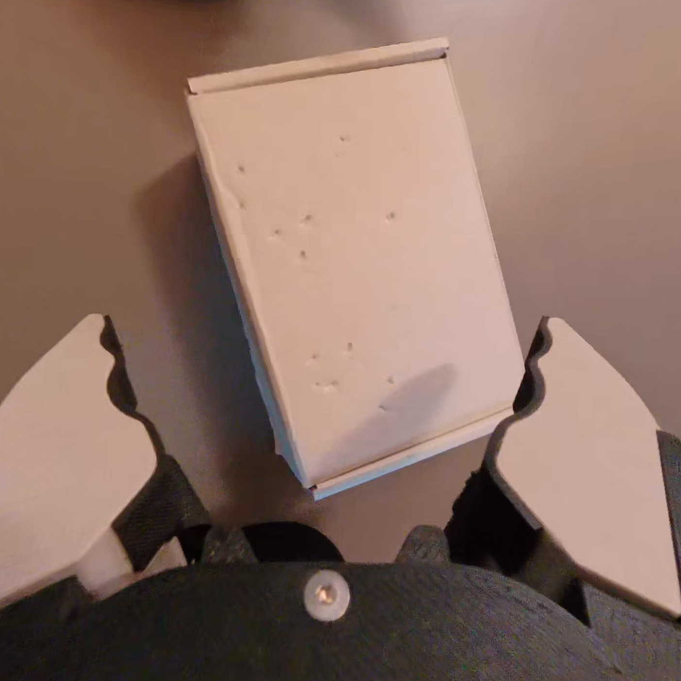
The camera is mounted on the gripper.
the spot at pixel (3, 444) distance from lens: 2.8 inches
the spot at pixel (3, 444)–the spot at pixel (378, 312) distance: 4.6 inches
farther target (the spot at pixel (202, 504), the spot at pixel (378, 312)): the spot at pixel (202, 504)
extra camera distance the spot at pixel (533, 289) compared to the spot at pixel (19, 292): 2.8 inches
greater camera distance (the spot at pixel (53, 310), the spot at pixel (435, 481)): the spot at pixel (435, 481)
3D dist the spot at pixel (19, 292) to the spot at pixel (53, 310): 0.6 inches
